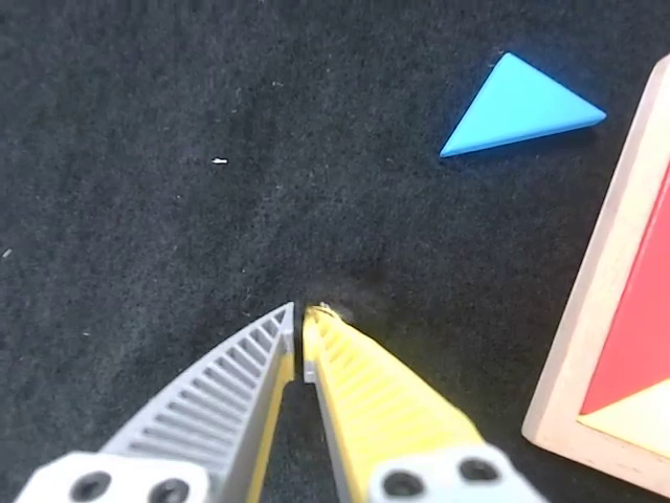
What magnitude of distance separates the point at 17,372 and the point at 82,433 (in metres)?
0.026

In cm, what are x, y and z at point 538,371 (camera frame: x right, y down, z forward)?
(6.3, 3.7, 13.9)

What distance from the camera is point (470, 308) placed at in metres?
0.141

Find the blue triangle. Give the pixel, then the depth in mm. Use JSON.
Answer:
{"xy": [518, 105], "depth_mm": 137}

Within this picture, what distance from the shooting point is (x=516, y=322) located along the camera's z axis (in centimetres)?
14.0

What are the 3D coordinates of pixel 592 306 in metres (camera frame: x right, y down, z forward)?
(0.075, 0.017, 0.133)

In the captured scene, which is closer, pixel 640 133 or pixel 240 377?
pixel 240 377

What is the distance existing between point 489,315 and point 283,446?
0.071 m

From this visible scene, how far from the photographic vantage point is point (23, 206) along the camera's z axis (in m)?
0.143

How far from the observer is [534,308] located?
14.1 centimetres

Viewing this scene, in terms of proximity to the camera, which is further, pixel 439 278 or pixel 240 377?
pixel 439 278

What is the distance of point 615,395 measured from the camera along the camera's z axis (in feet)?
0.428

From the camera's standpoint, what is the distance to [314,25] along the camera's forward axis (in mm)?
148

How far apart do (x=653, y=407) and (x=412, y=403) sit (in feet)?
0.273

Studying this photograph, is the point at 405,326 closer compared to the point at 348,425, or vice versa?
the point at 348,425

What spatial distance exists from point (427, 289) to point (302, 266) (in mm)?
38

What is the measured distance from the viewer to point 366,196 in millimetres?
143

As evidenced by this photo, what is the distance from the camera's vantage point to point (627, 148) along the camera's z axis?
0.139 metres
